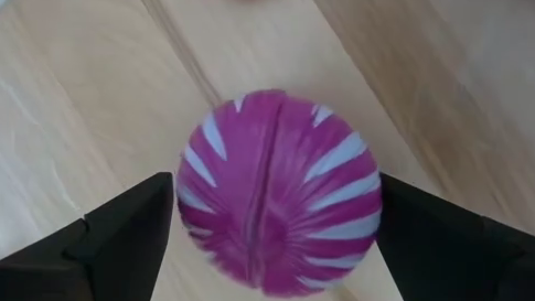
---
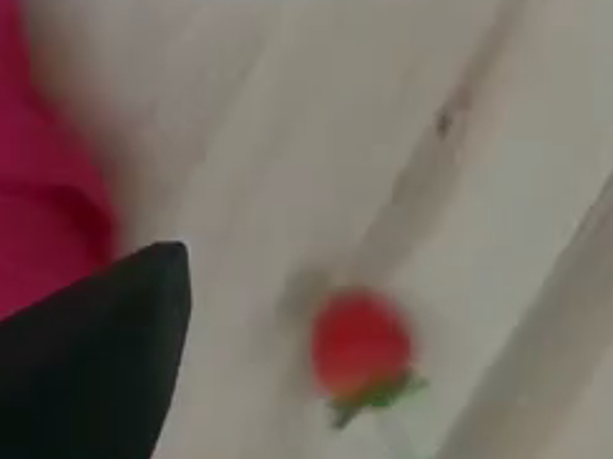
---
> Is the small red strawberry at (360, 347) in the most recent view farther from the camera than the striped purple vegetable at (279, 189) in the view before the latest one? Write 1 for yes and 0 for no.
1
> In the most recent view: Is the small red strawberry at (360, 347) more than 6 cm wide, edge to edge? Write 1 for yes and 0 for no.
0
